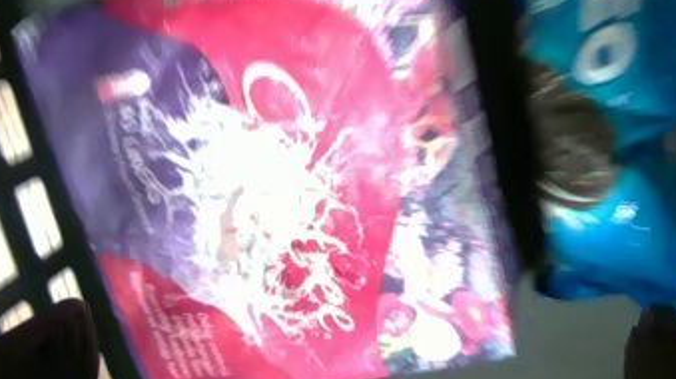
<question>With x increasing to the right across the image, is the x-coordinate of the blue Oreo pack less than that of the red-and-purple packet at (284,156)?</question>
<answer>no</answer>
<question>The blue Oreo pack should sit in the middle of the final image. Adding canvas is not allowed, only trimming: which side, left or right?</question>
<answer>left</answer>
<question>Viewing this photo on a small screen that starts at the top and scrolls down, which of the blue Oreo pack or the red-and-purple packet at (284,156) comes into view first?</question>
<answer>the blue Oreo pack</answer>
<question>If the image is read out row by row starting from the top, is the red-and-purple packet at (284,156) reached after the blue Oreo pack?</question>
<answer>yes</answer>
